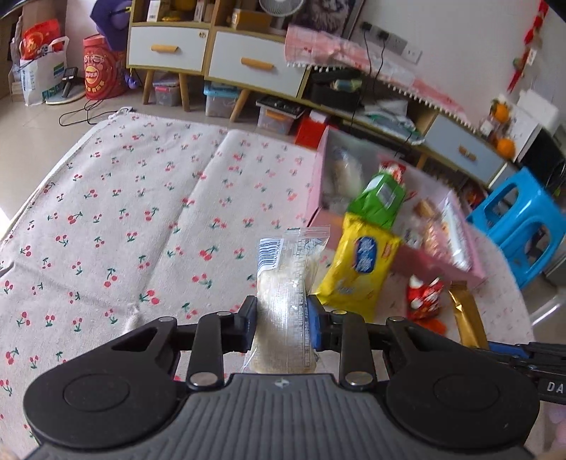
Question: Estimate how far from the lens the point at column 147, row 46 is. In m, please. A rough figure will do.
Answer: 0.75 m

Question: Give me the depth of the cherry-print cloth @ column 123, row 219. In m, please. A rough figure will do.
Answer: 0.23 m

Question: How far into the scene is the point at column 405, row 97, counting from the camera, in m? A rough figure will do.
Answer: 0.88 m

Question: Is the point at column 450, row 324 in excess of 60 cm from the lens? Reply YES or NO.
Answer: NO

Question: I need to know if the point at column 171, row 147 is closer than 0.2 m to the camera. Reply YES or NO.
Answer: NO

